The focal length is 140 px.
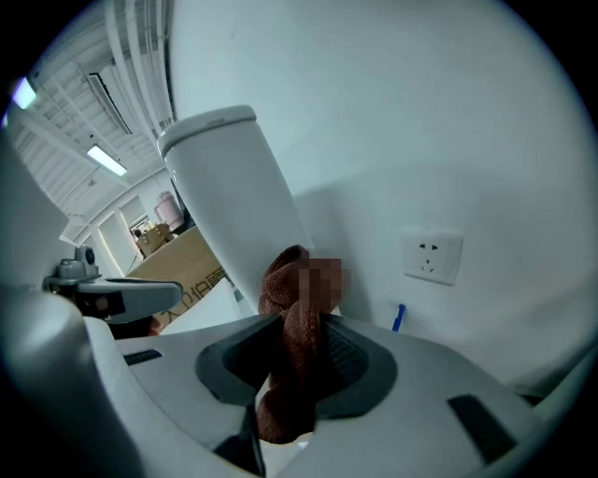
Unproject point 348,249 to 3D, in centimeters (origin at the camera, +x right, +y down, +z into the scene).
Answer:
(10.4, 1.5, 29.4)

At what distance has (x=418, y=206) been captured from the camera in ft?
0.479

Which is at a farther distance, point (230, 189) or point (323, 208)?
point (323, 208)

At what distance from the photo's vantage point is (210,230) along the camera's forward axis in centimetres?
13.1

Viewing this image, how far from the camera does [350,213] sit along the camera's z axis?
0.239 metres

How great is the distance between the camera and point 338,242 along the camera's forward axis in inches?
11.94

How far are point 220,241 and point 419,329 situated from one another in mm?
417

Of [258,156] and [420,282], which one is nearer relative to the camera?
[258,156]

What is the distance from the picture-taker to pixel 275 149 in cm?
28.8

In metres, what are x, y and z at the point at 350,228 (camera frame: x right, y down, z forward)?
(0.096, -0.027, 0.257)

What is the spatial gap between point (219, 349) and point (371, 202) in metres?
0.234

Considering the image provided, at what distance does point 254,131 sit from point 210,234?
13.0 centimetres

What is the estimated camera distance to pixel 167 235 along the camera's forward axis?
0.430 metres

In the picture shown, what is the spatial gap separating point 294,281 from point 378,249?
19.4 cm

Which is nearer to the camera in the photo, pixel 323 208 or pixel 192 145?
pixel 192 145

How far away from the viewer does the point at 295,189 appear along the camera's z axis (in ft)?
1.037

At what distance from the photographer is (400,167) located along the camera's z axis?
0.456ft
